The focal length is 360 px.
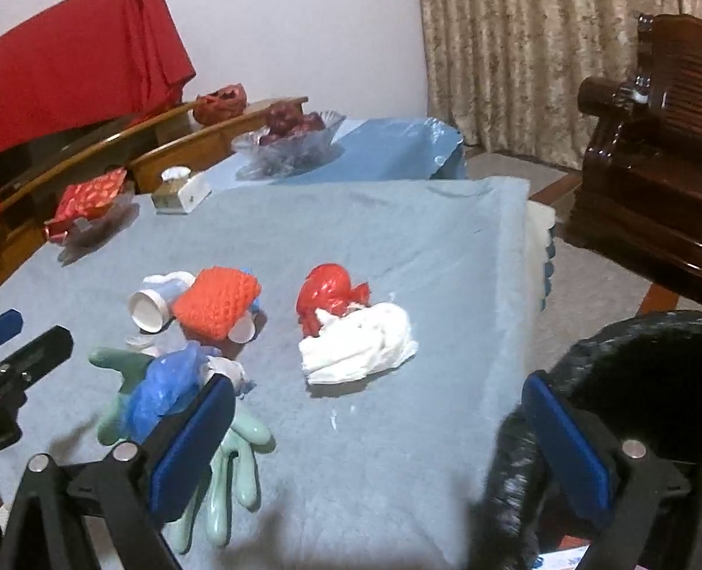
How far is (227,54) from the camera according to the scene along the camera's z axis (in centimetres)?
148.1

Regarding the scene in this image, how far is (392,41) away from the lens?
2.002 meters

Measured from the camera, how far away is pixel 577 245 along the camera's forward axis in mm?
1160

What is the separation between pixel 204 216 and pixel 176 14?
1.427 metres

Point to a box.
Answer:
[562,565]

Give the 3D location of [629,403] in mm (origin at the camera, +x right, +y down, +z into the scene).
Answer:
(229, 103, 219)

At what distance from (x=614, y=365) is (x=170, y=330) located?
0.425 m

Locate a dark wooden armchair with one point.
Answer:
(681, 143)

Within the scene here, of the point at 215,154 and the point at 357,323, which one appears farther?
the point at 215,154

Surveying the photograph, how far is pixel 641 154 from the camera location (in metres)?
0.944

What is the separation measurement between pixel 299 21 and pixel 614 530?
87.30 inches

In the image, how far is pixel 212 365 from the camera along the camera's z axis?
0.258 metres

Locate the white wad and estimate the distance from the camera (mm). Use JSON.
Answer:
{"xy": [357, 344], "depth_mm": 248}

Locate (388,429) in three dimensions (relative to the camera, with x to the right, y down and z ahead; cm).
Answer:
(2.4, 9.8, 22.9)

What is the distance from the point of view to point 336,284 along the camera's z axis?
1.021ft

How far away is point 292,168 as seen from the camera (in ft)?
2.398

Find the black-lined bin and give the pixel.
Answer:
(687,399)

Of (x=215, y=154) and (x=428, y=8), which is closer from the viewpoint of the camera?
(x=215, y=154)

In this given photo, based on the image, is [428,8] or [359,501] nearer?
[359,501]

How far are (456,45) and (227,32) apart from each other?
1491 millimetres

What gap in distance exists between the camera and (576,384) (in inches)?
7.48
